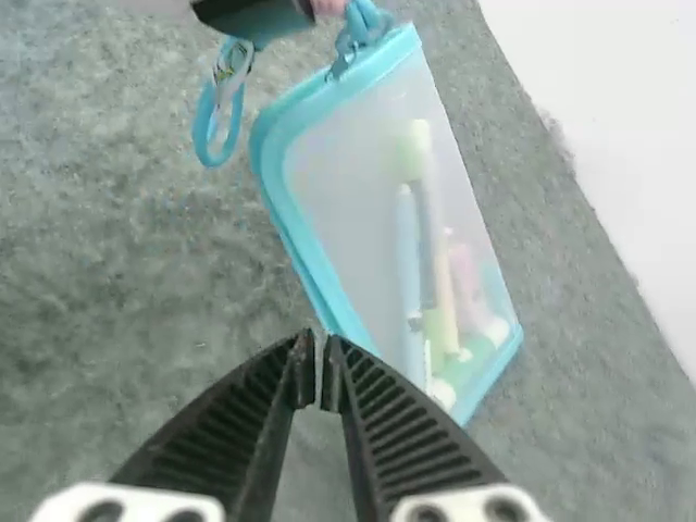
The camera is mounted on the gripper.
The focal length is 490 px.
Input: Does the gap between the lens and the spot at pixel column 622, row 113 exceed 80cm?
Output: No
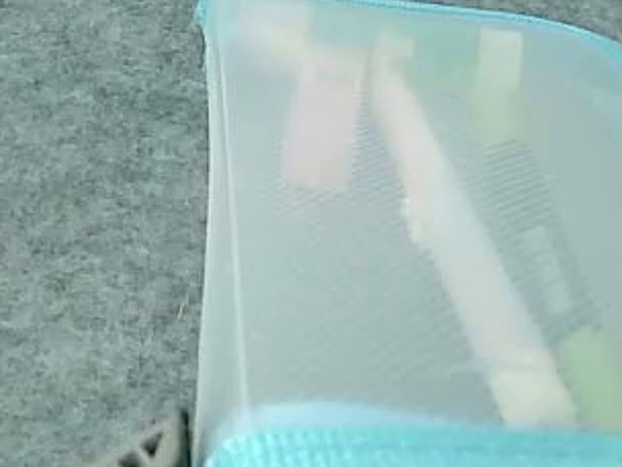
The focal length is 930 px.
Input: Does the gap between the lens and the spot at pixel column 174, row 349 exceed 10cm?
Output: Yes
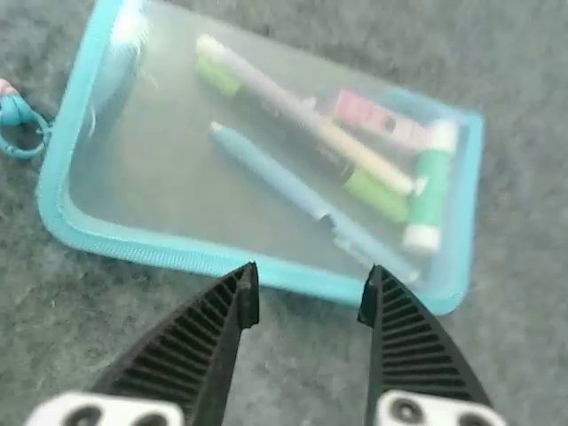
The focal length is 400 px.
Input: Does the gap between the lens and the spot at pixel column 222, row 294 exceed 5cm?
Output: Yes
